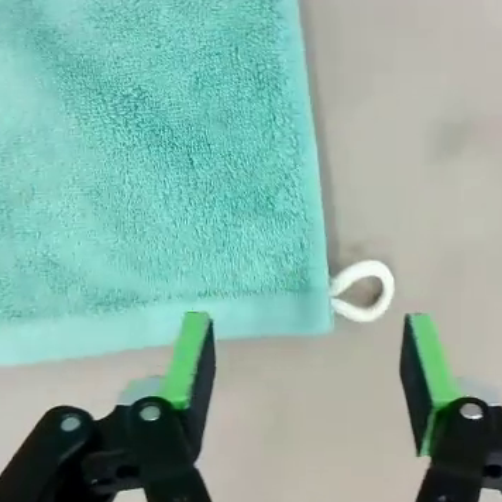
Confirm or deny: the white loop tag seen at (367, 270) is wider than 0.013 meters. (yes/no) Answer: yes
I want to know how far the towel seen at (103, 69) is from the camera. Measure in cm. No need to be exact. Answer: 18 centimeters
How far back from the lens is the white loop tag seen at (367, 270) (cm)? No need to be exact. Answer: 21 centimeters
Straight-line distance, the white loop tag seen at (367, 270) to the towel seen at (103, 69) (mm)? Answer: 135 millimeters
